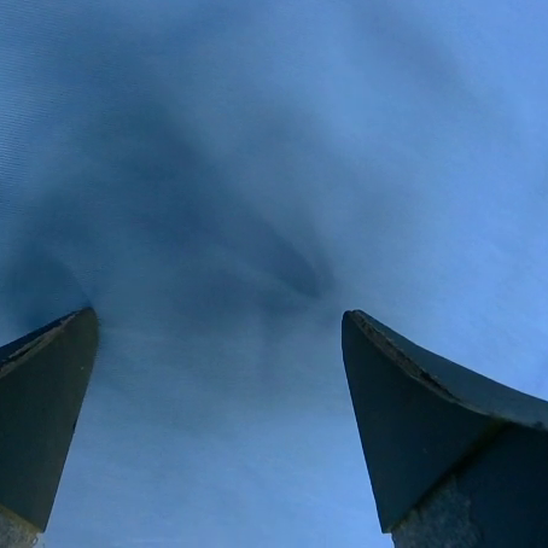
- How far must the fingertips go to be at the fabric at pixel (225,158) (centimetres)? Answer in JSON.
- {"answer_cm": 5}
